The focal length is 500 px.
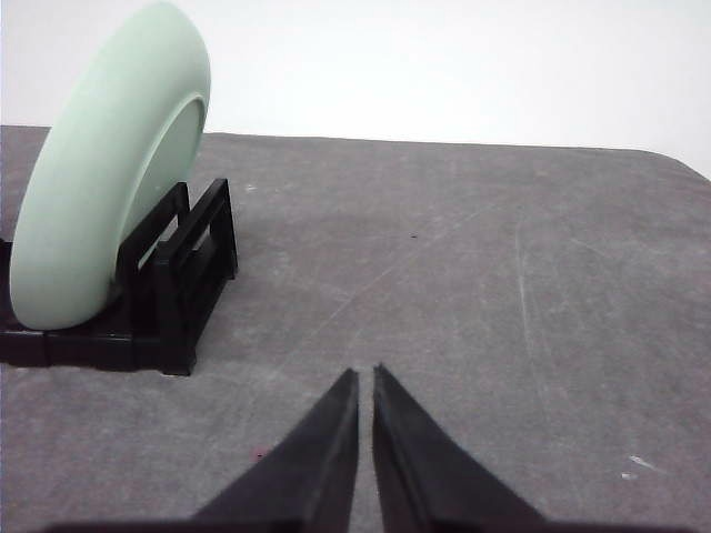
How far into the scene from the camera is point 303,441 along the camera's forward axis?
88 mm

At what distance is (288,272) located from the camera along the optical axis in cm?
39.9

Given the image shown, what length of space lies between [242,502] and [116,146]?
7.69 inches

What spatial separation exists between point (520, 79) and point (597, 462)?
54.7 cm

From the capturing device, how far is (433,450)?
84 mm

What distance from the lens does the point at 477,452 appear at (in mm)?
258

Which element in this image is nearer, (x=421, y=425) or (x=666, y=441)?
(x=421, y=425)

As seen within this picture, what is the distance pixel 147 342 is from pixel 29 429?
0.069 meters

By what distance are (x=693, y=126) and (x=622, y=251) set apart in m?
0.381

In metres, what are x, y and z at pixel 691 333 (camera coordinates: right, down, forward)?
(0.228, 0.048, 0.352)

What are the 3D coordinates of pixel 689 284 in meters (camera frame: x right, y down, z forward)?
(0.262, 0.016, 0.408)

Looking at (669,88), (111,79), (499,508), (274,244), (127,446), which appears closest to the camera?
(499,508)

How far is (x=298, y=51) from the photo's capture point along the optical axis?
65.2 centimetres

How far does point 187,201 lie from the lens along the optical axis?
34.9 centimetres

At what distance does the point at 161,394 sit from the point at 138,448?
3.6 cm

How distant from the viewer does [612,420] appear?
281mm

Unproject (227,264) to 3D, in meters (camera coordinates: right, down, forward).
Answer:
(-0.105, 0.000, 0.381)

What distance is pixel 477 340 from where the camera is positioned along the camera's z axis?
0.336m

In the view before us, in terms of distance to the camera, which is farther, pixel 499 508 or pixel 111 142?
pixel 111 142

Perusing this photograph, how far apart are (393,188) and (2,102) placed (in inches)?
21.75

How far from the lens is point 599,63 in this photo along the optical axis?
660mm

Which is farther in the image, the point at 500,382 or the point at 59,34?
the point at 59,34

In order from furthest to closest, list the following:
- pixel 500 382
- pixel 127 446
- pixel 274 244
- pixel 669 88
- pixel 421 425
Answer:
1. pixel 669 88
2. pixel 274 244
3. pixel 500 382
4. pixel 127 446
5. pixel 421 425
